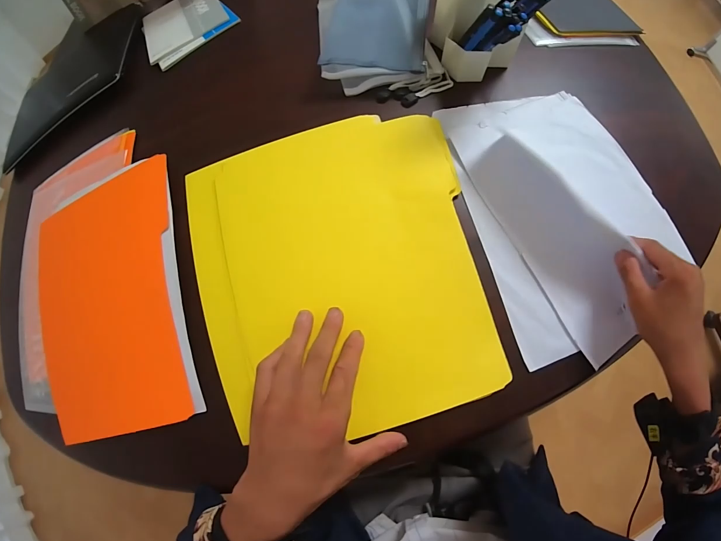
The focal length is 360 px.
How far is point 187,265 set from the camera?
1.120 feet

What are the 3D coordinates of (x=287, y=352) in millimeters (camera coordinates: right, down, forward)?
(-61, 66, 285)

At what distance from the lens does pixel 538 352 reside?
0.302 m

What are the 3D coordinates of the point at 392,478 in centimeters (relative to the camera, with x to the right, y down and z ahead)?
(3.1, 24.7, 37.7)

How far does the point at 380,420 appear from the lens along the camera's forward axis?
29.1 centimetres

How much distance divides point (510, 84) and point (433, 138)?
0.148m

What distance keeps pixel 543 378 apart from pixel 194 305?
35.0cm

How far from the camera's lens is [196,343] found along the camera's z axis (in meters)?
0.323

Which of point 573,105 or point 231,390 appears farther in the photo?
point 573,105

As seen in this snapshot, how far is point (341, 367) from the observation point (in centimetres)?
27.4

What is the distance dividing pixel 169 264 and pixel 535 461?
0.523 m

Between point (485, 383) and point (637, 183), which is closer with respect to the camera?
point (485, 383)

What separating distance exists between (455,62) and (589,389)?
100.1 centimetres

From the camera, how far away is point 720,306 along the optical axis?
0.989 m

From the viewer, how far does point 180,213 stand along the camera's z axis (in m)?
0.354

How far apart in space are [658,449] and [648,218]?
0.268 metres

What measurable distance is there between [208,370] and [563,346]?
1.136 ft

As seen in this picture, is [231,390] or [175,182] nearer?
[231,390]

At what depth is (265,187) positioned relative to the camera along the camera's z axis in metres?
0.350

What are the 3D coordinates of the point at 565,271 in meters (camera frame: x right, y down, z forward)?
(0.204, -0.002, 0.318)

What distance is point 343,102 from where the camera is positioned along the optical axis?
14.90 inches
